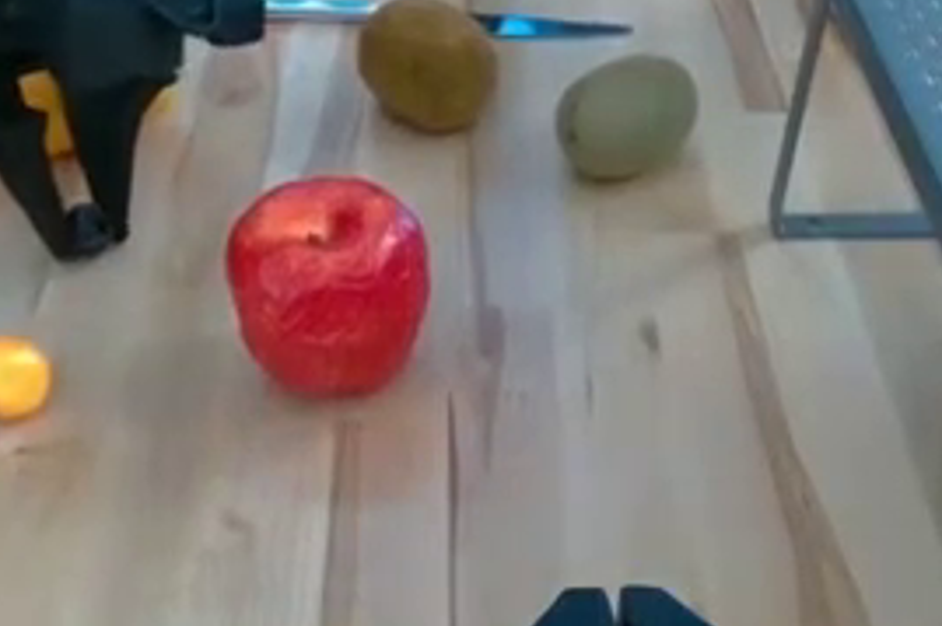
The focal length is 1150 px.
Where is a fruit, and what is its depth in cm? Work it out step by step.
Location: (421, 43)
Endpoints: (358, 64), (495, 64)
Apparent span = 495 - 358 = 137 px
Physical span ≈ 6.7 cm
Depth = focal length × physical span / apparent span = 1150 × 6.7 / 137 = 56.2 cm
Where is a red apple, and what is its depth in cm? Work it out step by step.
Location: (330, 239)
Endpoints: (329, 180), (329, 393)
Apparent span = 393 - 180 = 213 px
Physical span ≈ 7.8 cm
Depth = focal length × physical span / apparent span = 1150 × 7.8 / 213 = 42.1 cm
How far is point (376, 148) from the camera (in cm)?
55.8
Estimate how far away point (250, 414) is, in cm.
44.3
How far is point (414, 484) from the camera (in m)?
0.421
